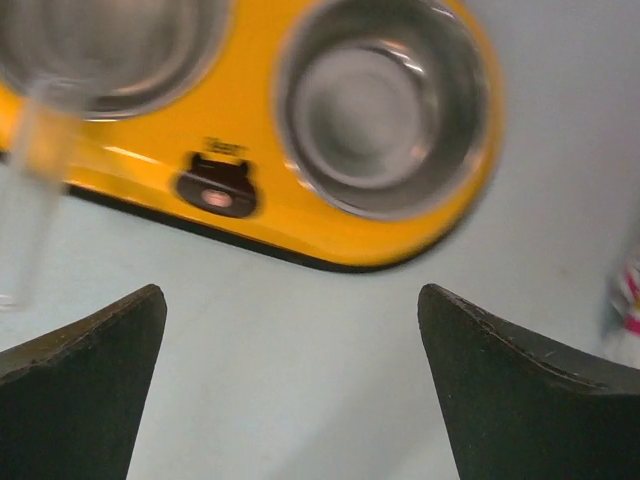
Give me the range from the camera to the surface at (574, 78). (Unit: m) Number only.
0.345

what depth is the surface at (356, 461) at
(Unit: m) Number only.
0.317

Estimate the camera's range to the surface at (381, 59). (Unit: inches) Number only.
11.8

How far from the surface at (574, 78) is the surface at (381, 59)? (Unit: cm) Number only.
16.1

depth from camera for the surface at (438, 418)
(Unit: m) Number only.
0.333

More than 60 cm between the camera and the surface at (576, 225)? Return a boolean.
false

